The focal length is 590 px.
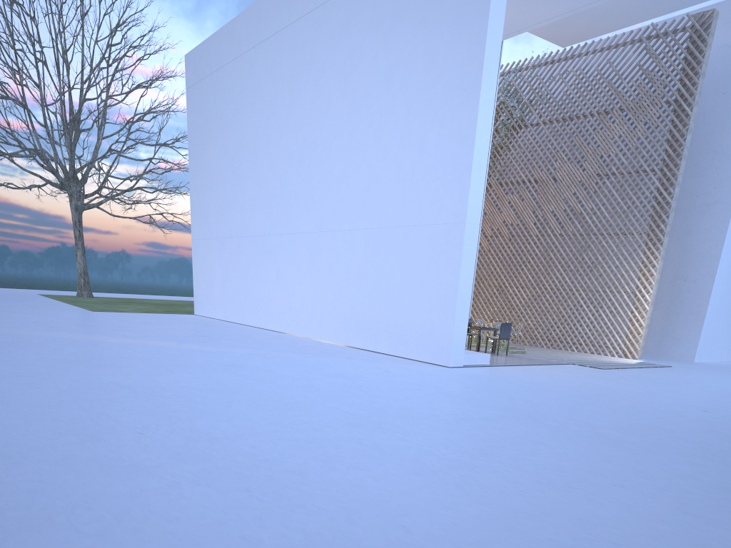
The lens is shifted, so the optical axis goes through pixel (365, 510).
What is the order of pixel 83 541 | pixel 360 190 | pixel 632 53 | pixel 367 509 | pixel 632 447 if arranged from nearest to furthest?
1. pixel 83 541
2. pixel 367 509
3. pixel 632 447
4. pixel 360 190
5. pixel 632 53

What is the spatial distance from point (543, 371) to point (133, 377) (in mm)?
4266

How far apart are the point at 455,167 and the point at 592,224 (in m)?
3.96

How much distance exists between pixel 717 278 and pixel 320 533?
29.9 ft

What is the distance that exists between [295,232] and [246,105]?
2.39 meters

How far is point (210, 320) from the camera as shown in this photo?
10607mm

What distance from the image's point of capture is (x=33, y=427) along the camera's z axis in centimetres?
285

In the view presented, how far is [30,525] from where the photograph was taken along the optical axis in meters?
1.78

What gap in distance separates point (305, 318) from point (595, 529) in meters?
7.16

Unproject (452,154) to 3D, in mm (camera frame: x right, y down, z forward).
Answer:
(850, -3459, 5710)

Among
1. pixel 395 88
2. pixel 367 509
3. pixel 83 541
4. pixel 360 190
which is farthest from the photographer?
pixel 360 190

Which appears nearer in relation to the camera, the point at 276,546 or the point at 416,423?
the point at 276,546

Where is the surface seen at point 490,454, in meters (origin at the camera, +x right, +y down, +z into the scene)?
(0.62, -0.27, 2.91)

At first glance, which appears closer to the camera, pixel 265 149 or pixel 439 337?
pixel 439 337

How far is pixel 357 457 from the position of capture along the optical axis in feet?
8.90

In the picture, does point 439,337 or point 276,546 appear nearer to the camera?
point 276,546

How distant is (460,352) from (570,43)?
16.9 feet

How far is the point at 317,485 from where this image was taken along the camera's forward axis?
230 centimetres

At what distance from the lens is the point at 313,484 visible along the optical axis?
2.31 metres

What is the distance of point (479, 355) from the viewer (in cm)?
648

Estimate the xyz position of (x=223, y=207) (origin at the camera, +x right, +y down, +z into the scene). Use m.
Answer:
(-2.44, -5.19, 10.07)

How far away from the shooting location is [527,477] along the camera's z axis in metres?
2.60

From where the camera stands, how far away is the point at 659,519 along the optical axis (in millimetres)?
2189
